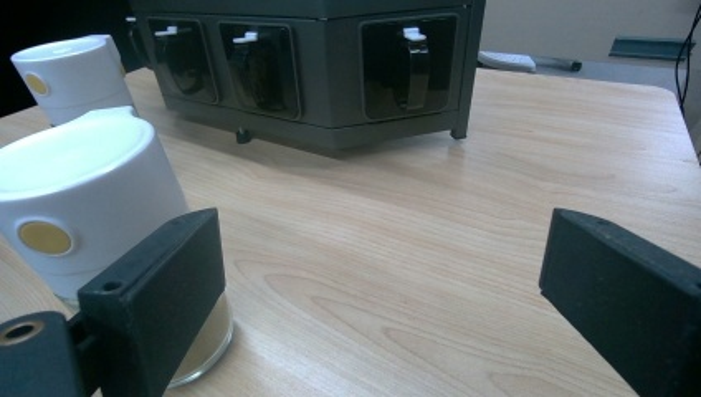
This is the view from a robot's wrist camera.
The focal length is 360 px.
(1) Find out if the spot at pixel column 167, row 308 is farther than 0.036 m from the camera
Write 1 for yes and 0 for no.
Solution: 1
(2) Find out if the spot at pixel column 667, row 52 is farther than 0.5 m from the camera
Write 1 for yes and 0 for no.
Solution: 1
(3) Find out if the spot at pixel column 166, row 326 is farther than 0.1 m from the camera
Write 1 for yes and 0 for no.
Solution: 0
(4) Find out if the spot at pixel column 339, row 103 is farther than 0.14 m from the camera
Write 1 for yes and 0 for no.
Solution: 1
(5) Find out if the spot at pixel column 652, row 366 is farther than 0.12 m from the camera
Write 1 for yes and 0 for no.
Solution: 0
